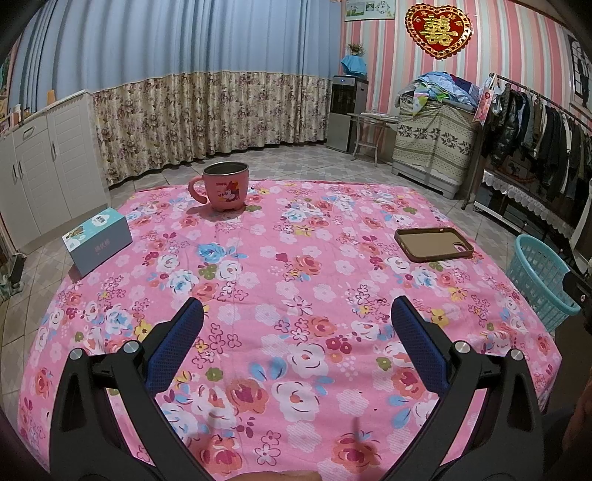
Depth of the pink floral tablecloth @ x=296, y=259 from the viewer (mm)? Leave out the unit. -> 299
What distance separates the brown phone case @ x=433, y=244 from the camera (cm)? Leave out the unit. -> 33.5
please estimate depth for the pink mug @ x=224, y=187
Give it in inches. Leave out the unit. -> 13.9
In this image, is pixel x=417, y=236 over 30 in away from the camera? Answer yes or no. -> No.
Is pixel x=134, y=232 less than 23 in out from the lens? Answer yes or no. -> Yes.
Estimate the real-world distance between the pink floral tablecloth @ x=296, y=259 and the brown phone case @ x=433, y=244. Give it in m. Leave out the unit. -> 0.233
